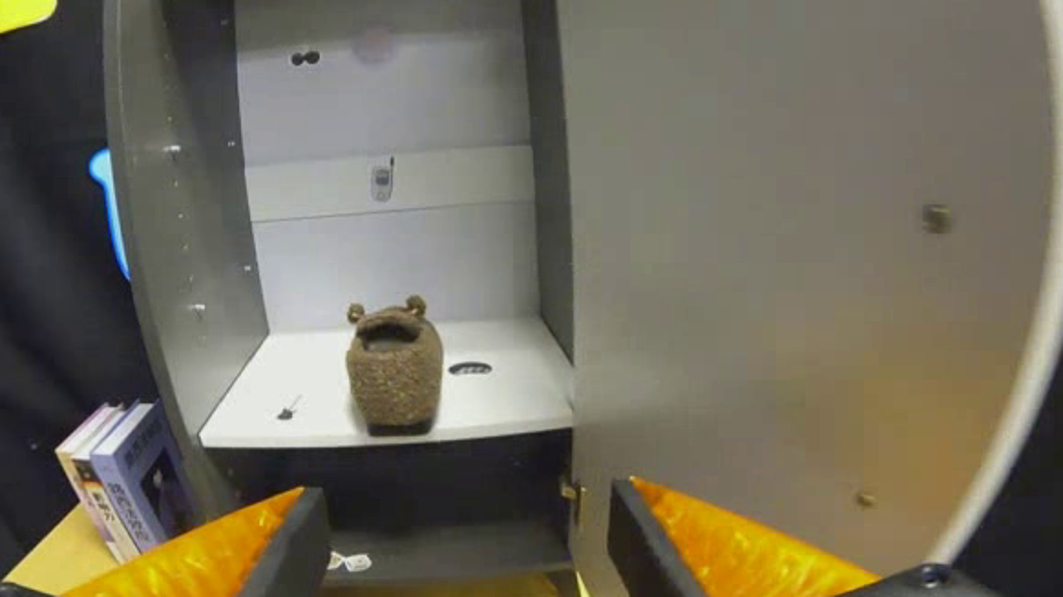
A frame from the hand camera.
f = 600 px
Seen from the camera, which is farther off, the shoe cabinet at (366,163) or the fuzzy brown shoe at (395,367)?
shoe cabinet
Looking at the fuzzy brown shoe at (395,367), how wide is it, in cm? Number only.
7.9
